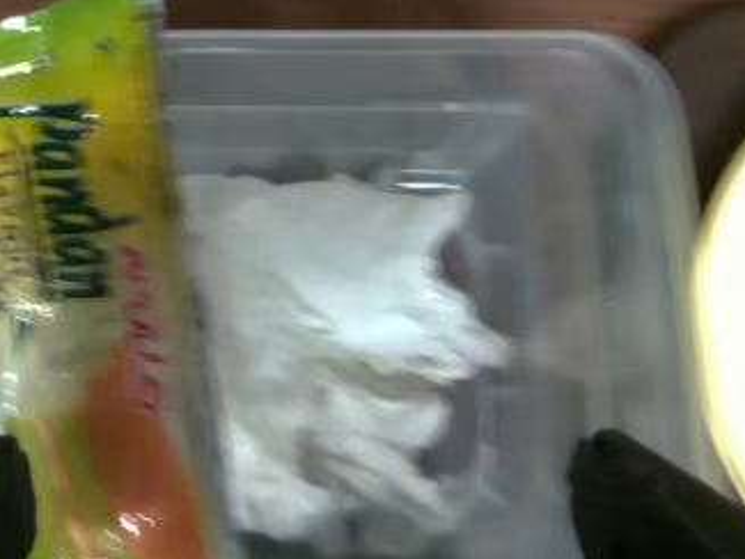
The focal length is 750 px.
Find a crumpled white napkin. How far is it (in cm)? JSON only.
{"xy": [338, 358], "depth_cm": 21.5}
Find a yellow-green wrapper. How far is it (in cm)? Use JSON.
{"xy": [74, 301], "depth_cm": 13.4}
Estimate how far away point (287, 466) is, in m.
0.215
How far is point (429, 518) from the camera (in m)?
0.231
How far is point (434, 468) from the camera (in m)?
0.232
